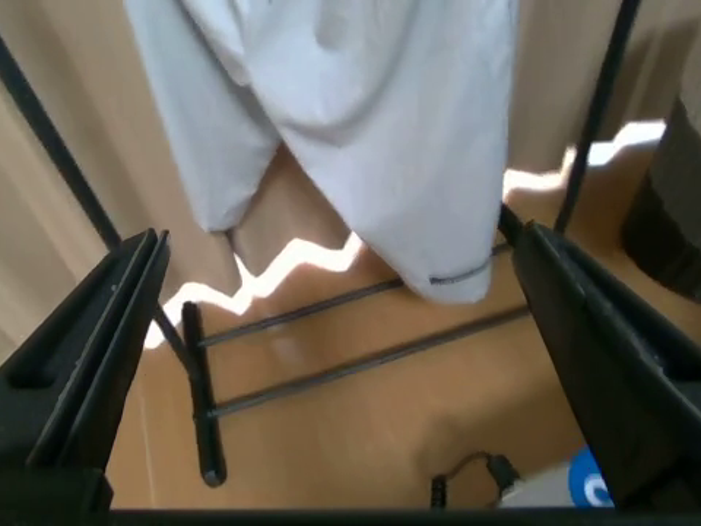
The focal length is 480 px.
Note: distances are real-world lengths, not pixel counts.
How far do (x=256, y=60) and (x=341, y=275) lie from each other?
2.143 feet

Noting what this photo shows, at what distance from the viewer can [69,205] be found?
2.665 ft

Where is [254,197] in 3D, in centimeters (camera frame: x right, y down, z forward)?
(-18.9, -12.7, 92.3)

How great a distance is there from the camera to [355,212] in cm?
64.2

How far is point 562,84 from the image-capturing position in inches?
41.59

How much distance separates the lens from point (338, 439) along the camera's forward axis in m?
0.900

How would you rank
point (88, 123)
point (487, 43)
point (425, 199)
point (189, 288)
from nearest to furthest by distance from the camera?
1. point (487, 43)
2. point (425, 199)
3. point (88, 123)
4. point (189, 288)

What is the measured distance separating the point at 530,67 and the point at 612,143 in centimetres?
40.0

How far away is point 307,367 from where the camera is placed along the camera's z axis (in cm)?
101.2

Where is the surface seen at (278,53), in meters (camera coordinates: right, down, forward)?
(-0.084, -0.239, 0.540)

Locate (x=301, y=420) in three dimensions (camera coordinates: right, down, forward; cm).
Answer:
(-9.8, 30.6, 92.9)

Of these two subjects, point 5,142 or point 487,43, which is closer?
point 487,43

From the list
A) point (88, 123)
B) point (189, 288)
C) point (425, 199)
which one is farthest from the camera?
point (189, 288)

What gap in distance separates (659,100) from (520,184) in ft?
1.181

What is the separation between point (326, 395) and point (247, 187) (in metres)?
0.437

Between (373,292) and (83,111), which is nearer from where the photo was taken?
(83,111)

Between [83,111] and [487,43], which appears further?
[83,111]

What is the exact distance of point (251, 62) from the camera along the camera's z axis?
0.554m

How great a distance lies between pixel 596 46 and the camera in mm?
1016

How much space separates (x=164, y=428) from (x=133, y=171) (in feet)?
1.700

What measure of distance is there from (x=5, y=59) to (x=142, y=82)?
256 mm

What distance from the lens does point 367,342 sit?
103.4 centimetres

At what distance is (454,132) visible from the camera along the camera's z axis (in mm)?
510
